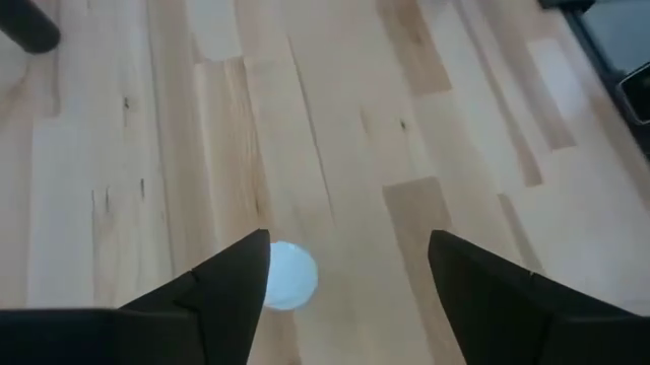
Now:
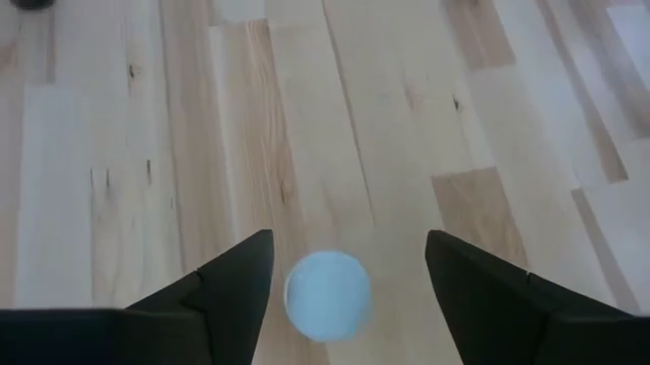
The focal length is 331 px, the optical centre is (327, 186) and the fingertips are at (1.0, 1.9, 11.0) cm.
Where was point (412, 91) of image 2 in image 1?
[366, 115]
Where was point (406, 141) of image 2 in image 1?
[361, 157]
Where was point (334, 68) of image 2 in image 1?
[301, 98]
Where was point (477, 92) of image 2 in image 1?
[421, 115]
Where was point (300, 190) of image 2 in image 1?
[272, 201]
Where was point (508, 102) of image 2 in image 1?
[446, 123]
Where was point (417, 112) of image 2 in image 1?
[371, 133]
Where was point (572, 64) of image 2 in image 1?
[499, 90]
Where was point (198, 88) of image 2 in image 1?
[184, 117]
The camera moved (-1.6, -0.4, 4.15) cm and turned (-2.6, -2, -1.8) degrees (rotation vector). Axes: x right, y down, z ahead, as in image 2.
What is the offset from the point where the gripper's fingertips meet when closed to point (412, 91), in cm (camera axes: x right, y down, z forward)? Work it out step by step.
Same point in image 1: (366, 115)
Lens distortion: small
Without the rotation = (366, 115) rotated by (2.6, 2, 1.8) degrees = (381, 100)
Disparity in x = 381 − 412 = -31 px
Pixels from centre = 381 − 327 = 54 px
Depth = (focal length × move right − pixels from centre × move ahead) / disparity = (331 × (-1.6) − 54 × 4.15) / (-31) = (-529.6 − 224.1) / (-31) = -753.7 / (-31) = 24.3 cm
Right of the camera = (x − centre x) × depth / focal length = (412 − 327) × 24.3 / 331 = 6.2 cm
Down from the camera = (y − centre y) × depth / focal length = (91 − 186) × 24.3 / 331 = -7.0 cm
From the fingertips = (right, down, depth) − fingertips = (6.2, -7.0, 24.3) − (1.0, 1.9, 11.0) = (5.2, -8.9, 13.3) cm
Between the fingers? no
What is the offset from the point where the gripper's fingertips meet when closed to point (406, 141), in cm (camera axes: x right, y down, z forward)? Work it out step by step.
Same point in image 1: (361, 157)
Lens distortion: small
Without the rotation = (361, 157) rotated by (2.6, 2, 1.8) degrees = (374, 143)
Disparity in x = 374 − 406 = -32 px
Pixels from centre = 374 − 327 = 47 px
Depth = (focal length × move right − pixels from centre × move ahead) / disparity = (331 × (-1.6) − 47 × 4.15) / (-32) = (-529.6 − 195.05) / (-32) = -724.65 / (-32) = 22.6 cm
Right of the camera = (x − centre x) × depth / focal length = (406 − 327) × 22.6 / 331 = 5.4 cm
Down from the camera = (y − centre y) × depth / focal length = (141 − 186) × 22.6 / 331 = -3.1 cm
From the fingertips = (right, down, depth) − fingertips = (5.4, -3.1, 22.6) − (1.0, 1.9, 11.0) = (4.4, -5.0, 11.6) cm
Between the fingers? no
